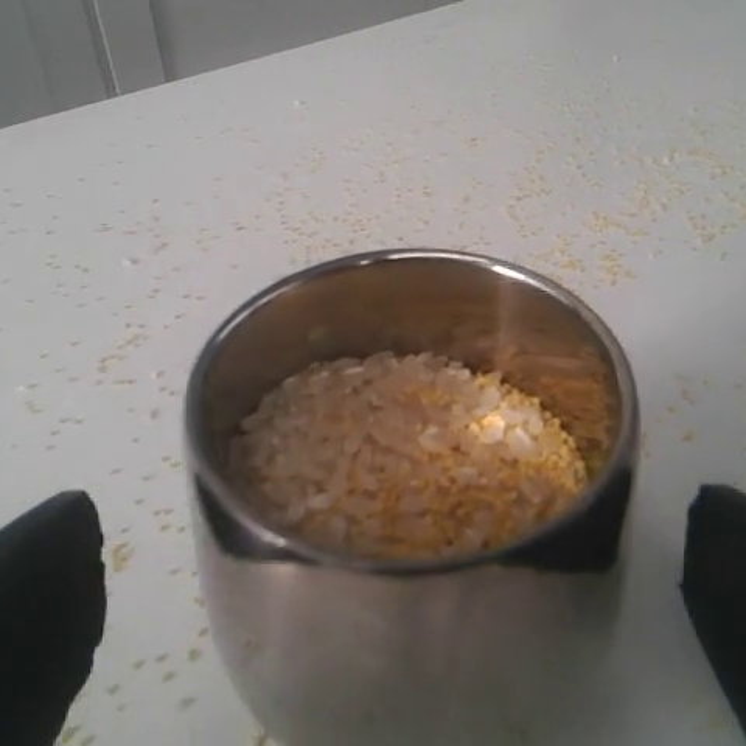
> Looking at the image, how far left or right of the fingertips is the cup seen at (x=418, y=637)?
Right 3 mm.
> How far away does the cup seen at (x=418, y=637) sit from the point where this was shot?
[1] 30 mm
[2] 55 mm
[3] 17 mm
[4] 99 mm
4
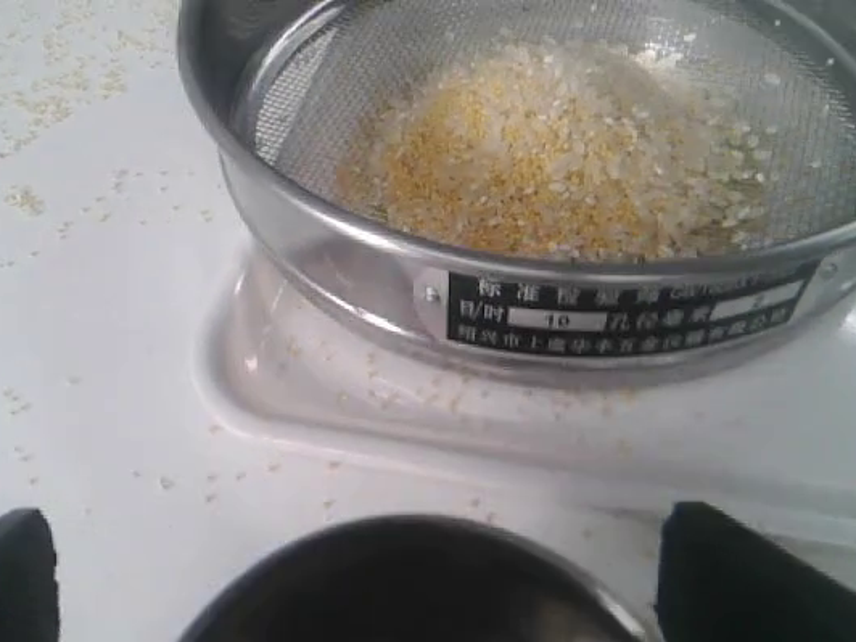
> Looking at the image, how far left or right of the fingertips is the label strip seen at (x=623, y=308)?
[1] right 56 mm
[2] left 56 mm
1
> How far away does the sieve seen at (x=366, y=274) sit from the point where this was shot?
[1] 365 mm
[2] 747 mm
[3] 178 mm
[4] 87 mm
3
